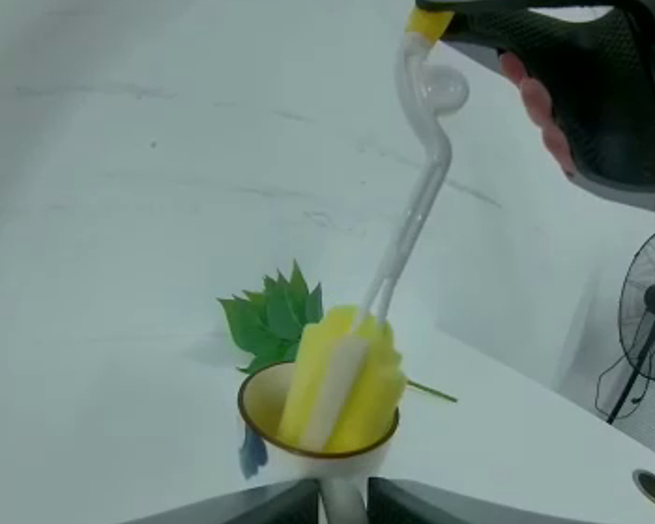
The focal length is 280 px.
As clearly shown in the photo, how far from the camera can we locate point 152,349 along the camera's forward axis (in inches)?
13.92

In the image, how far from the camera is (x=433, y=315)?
60.5 cm

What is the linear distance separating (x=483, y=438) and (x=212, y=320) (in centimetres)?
40.0

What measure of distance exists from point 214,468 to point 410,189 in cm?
51.1

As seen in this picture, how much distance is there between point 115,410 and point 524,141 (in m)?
0.964

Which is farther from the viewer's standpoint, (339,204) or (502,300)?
(502,300)

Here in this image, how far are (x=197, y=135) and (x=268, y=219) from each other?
0.145 metres

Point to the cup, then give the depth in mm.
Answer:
(341, 513), 78 mm

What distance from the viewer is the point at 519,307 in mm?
796

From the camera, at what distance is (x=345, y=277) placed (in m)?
0.487

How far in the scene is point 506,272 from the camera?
0.713 m

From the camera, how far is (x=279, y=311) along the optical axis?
1.103ft

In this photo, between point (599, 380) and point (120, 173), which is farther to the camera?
point (599, 380)

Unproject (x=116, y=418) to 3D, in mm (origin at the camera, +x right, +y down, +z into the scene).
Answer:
(-220, 144, 223)

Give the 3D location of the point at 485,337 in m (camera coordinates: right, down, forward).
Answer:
(0.463, 0.202, 0.734)

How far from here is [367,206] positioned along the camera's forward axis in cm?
48.1

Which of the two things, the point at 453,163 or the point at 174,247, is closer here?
the point at 174,247

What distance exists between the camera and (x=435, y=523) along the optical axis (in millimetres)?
52
